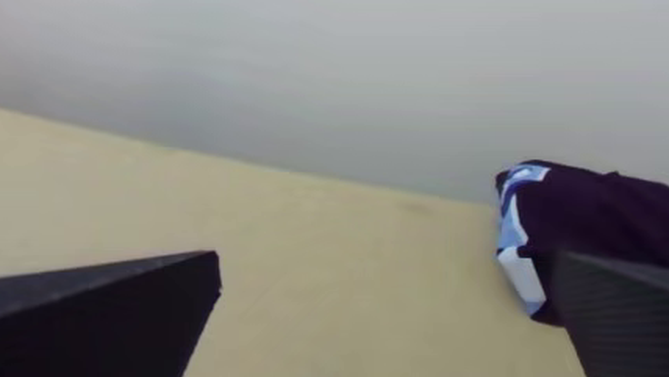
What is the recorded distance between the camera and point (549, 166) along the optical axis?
447 millimetres

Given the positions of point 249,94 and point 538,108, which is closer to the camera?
point 538,108

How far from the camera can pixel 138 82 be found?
75.8cm

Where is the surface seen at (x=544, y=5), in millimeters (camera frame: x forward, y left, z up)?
(577, -248, 215)

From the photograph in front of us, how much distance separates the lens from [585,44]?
57.8 cm

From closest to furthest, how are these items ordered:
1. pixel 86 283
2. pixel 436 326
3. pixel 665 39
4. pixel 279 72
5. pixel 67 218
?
pixel 86 283 < pixel 436 326 < pixel 67 218 < pixel 665 39 < pixel 279 72

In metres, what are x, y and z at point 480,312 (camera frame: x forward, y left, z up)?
(0.360, -0.100, -0.088)

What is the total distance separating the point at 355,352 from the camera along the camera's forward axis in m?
0.311

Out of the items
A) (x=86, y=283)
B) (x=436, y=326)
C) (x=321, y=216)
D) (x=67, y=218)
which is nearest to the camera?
(x=86, y=283)

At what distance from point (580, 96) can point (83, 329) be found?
0.642 metres

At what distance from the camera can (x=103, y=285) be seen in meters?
0.072

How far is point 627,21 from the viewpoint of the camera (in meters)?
0.554

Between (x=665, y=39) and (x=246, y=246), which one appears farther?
(x=665, y=39)

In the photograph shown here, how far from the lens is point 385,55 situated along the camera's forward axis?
0.650m

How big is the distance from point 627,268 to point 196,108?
28.29 inches

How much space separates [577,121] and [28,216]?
608 millimetres

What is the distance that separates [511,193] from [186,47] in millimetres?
506

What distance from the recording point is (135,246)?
397mm

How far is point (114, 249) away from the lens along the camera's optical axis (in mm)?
390

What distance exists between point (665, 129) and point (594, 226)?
32.8 centimetres

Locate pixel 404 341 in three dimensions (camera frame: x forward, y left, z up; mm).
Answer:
(325, -42, -96)

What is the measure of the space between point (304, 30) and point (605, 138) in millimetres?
408

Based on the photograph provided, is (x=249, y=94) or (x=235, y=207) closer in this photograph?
(x=235, y=207)
